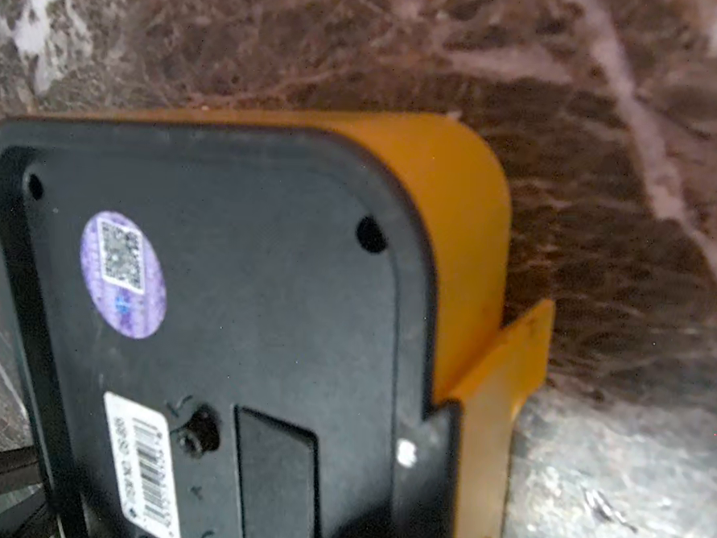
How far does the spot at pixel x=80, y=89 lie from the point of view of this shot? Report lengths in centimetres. 14.5 centimetres.
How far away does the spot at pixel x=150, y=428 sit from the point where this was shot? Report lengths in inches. Depth: 4.3 inches.
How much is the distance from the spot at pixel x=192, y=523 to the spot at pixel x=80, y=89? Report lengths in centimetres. Roughly 11.0 centimetres in a straight line.
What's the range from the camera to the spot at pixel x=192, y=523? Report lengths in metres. The spot at pixel x=192, y=523 sits about 0.110 metres away.
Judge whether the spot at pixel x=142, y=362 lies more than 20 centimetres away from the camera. Nope
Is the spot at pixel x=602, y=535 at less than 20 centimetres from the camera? Yep
